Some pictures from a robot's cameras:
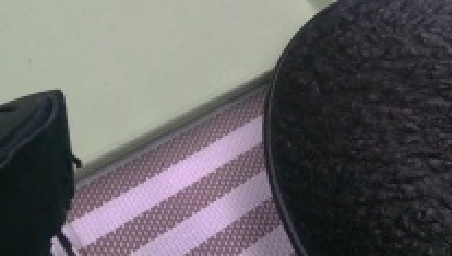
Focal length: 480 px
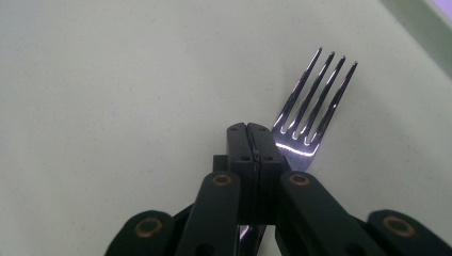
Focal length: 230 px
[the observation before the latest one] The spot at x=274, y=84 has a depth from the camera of 19.8 centimetres.
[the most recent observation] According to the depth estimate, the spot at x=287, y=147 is 10.4 centimetres from the camera.
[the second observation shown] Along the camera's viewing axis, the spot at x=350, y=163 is 11.5 centimetres out.
